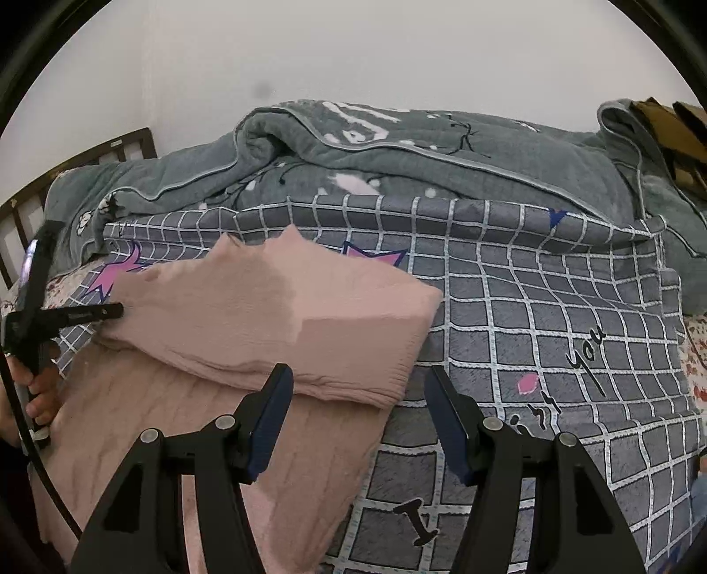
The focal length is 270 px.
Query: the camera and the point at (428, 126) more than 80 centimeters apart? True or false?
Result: false
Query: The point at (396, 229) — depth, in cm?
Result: 32.8 centimeters
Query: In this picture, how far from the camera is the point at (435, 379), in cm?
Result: 10.2 centimeters
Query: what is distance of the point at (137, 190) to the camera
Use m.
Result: 0.392 meters
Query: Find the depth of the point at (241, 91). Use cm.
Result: 60.9 centimeters
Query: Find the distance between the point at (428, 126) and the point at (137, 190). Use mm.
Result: 579 millimeters
